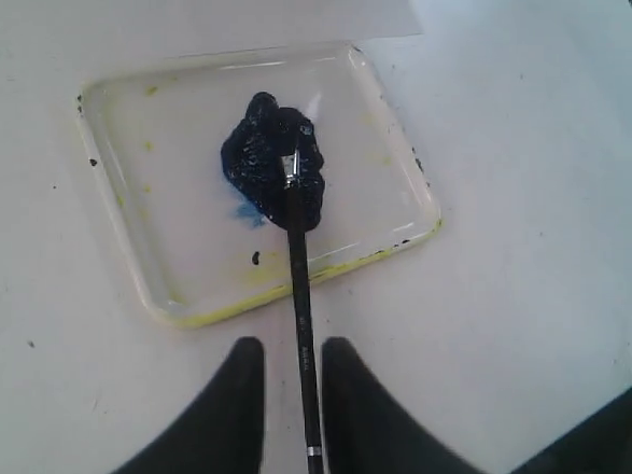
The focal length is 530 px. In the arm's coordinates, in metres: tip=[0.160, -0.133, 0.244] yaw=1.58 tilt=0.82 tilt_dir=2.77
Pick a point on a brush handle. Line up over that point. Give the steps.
Brush handle: pixel (295, 218)
Spot straight below the gripper: (147, 425)
Gap right in the picture ≈ 0.089 m
Gap up in the picture ≈ 0.142 m
Picture right, in the arm's axes = (cos(yaw), sin(yaw)) = (cos(1.58), sin(1.58)) = (-0.009, 1.000)
Picture up, in the arm's axes = (-sin(yaw), cos(yaw)) = (-1.000, -0.009)
Move = gap right * picture right + gap up * picture up = 0.089 * (-0.009, 1.000) + 0.142 * (-1.000, -0.009) = (-0.143, 0.088) m
New position = tip + move = (0.160, -0.133) + (-0.143, 0.088) = (0.017, -0.045) m
Length of the move = sqrt((-0.143)^2 + 0.088^2) = 0.168 m
Lined up before the move (within 0.02 m)? 0.168 >= 0.02, so no
